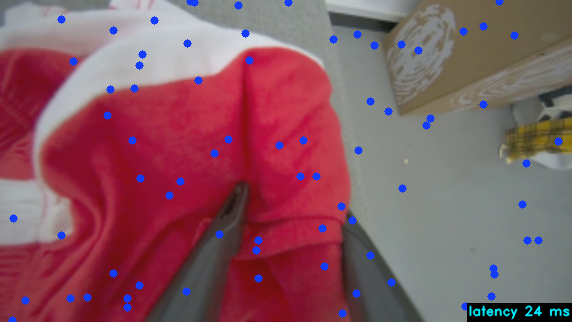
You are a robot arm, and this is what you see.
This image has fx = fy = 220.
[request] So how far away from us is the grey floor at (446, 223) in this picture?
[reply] 53.2cm
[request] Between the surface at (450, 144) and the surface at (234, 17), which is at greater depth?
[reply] the surface at (450, 144)
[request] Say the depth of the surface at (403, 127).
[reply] 54.1cm
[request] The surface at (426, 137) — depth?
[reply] 55.1cm
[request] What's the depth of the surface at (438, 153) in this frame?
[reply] 55.1cm
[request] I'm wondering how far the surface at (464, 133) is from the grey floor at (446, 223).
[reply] 25.8cm
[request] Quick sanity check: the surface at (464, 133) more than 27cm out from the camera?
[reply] yes
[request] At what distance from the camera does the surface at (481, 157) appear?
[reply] 59.0cm
